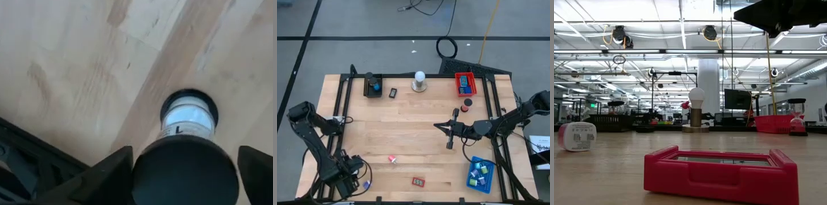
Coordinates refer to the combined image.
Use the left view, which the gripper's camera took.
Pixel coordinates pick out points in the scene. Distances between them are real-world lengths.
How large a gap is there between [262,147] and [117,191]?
5.29 inches

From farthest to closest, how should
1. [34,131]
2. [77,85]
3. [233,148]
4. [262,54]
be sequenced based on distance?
[34,131]
[77,85]
[233,148]
[262,54]

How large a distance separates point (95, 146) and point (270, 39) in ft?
0.537

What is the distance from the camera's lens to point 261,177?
79 millimetres

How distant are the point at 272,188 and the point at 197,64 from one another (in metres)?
0.108

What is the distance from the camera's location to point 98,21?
17.7cm

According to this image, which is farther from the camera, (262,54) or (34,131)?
(34,131)

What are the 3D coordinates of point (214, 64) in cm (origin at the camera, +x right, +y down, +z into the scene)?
(5.6, -2.7, 16.0)

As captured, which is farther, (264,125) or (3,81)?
(3,81)

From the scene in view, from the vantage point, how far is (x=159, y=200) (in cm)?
8.7

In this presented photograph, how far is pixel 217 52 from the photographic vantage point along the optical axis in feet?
0.517

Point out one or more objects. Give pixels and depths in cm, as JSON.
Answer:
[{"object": "black-capped hourglass", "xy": [185, 153], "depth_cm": 8.1}]

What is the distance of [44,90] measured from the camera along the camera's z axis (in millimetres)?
208

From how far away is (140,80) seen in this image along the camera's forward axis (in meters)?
0.180

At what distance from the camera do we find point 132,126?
0.193m

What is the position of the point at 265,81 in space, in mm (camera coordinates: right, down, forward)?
(92, -15, 153)

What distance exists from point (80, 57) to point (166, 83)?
0.072m

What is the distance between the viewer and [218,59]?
0.521ft
